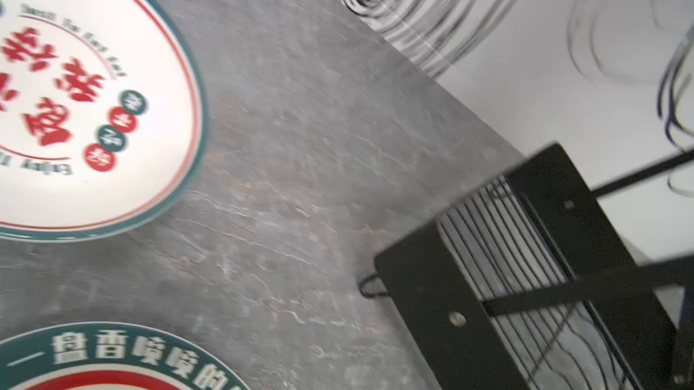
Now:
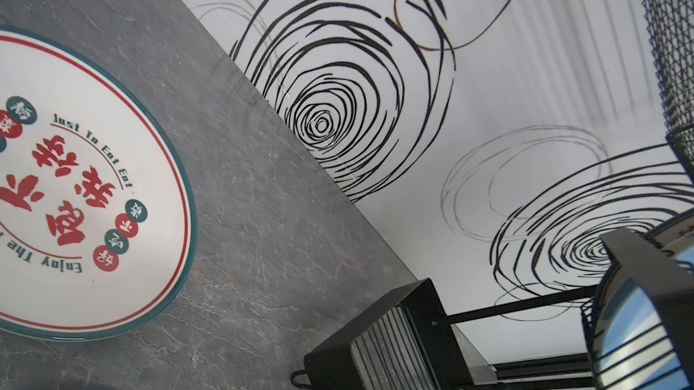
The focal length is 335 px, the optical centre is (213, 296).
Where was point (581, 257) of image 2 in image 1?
out of view
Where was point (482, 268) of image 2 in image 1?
[646, 124]
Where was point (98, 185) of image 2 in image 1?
[84, 77]
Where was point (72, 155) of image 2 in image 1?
[48, 47]
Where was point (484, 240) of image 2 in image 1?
[646, 81]
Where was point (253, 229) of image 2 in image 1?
[291, 117]
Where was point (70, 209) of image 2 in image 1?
[51, 107]
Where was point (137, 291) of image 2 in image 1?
[140, 188]
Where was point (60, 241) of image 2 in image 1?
[42, 142]
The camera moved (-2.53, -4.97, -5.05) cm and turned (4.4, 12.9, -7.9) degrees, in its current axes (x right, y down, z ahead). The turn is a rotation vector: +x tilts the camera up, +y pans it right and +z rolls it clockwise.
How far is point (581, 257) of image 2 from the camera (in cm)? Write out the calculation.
In image 1: out of view, so can't triangulate
Estimated depth ≈ 56.5 cm
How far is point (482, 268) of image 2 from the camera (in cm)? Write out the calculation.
In image 1: (646, 124)
Lens distortion: small, but non-square pixels can throw off triangulation
Estimated depth ≈ 63.2 cm
